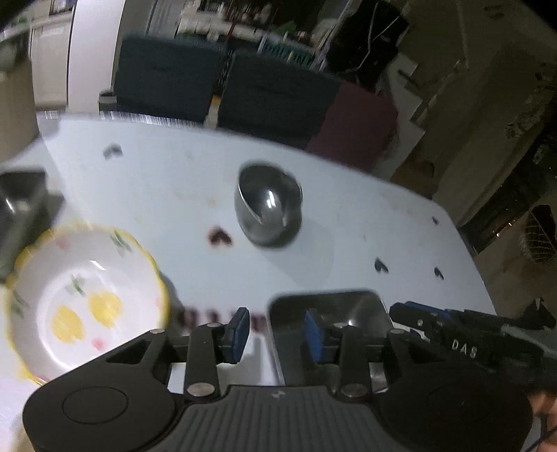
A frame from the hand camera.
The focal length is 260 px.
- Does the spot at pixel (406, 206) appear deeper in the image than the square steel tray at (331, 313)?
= Yep
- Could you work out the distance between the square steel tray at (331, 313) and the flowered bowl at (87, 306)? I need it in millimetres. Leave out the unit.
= 249
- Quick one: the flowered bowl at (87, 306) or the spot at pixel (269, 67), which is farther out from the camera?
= spot at pixel (269, 67)
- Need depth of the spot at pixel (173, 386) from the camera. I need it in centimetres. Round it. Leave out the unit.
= 18
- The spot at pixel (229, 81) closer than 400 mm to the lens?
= Nope
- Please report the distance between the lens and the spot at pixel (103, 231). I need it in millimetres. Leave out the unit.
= 206
